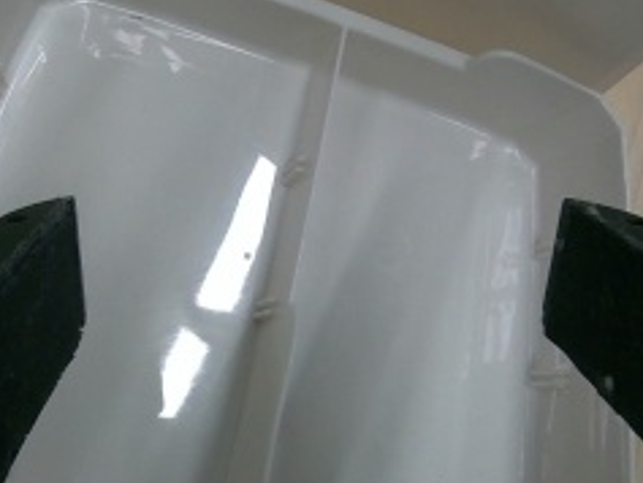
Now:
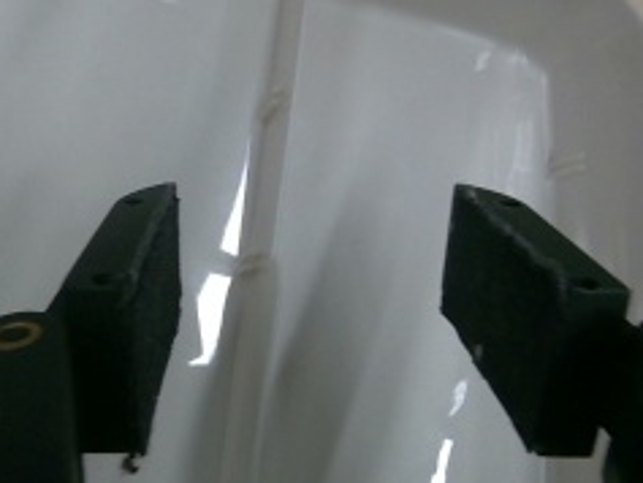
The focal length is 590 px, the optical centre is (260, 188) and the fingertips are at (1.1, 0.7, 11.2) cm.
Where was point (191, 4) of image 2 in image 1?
[232, 78]
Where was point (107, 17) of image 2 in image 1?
[158, 83]
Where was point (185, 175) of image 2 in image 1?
[214, 226]
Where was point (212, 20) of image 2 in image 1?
[249, 93]
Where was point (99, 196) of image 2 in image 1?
[139, 239]
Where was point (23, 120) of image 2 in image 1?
[78, 166]
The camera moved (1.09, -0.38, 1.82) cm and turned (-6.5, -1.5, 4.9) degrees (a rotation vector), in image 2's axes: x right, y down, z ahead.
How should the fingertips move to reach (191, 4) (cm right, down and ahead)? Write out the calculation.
Same point in image 1: (232, 78)
Lens distortion: small
Without the rotation = (232, 78) rotated by (6.5, 1.5, -4.9) degrees = (234, 9)
Parallax in x = 234 − 191 = 43 px
Pixels from centre = 234 − 260 = -26 px
Depth = (focal length × move right − pixels from centre × move ahead) / parallax = (590 × 1.09 − (-26) × 1.82) / 43 = (643.1 − (-47.32)) / 43 = 690.42 / 43 = 16.1 cm
Right of the camera = (x − centre x) × depth / focal length = (191 − 260) × 16.1 / 590 = -1.9 cm
Down from the camera = (y − centre y) × depth / focal length = (4 − 188) × 16.1 / 590 = -5.0 cm
From the fingertips = (right, down, depth) − fingertips = (-1.9, -5.0, 16.1) − (1.1, 0.7, 11.2) = (-3.0, -5.7, 4.9) cm
Between the fingers? no
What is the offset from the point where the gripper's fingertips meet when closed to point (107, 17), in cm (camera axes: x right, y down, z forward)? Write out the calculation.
Same point in image 1: (158, 83)
Lens distortion: small
Without the rotation = (158, 83) rotated by (6.5, 1.5, -4.9) degrees = (160, 22)
Parallax in x = 160 − 107 = 53 px
Pixels from centre = 160 − 260 = -100 px
Depth = (focal length × move right − pixels from centre × move ahead) / parallax = (590 × 1.09 − (-100) × 1.82) / 53 = (643.1 − (-182)) / 53 = 825.1 / 53 = 15.6 cm
Right of the camera = (x − centre x) × depth / focal length = (107 − 260) × 15.6 / 590 = -4.0 cm
Down from the camera = (y − centre y) × depth / focal length = (17 − 188) × 15.6 / 590 = -4.5 cm
From the fingertips = (right, down, depth) − fingertips = (-4.0, -4.5, 15.6) − (1.1, 0.7, 11.2) = (-5.1, -5.2, 4.4) cm
Between the fingers? no
